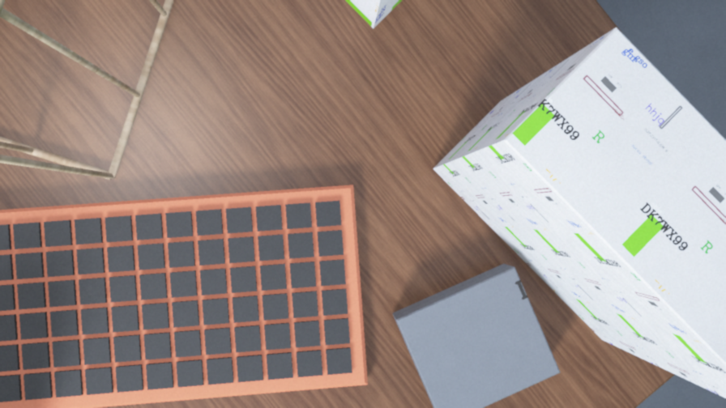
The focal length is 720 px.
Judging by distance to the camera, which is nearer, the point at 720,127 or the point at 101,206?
the point at 101,206

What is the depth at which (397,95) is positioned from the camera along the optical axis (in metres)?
0.484

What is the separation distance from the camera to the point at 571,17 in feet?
1.607

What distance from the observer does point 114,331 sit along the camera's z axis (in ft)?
1.499

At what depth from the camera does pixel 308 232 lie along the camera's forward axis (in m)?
0.463

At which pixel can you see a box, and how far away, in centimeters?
[476, 341], 45.4 centimeters

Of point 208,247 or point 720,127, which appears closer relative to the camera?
point 208,247

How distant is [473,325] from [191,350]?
179mm

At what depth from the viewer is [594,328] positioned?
47.6 centimetres

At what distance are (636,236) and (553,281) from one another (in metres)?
0.173

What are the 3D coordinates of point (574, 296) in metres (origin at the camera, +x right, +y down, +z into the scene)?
(0.129, 0.057, 0.442)

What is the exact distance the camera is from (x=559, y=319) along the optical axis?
48.8 centimetres

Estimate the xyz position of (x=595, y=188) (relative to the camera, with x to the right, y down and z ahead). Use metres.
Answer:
(0.093, -0.006, 0.289)

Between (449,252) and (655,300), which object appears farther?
(449,252)

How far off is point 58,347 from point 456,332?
250 mm

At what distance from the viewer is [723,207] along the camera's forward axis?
291mm

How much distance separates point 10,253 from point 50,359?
7.1 centimetres

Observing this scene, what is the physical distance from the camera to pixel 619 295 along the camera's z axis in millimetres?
343
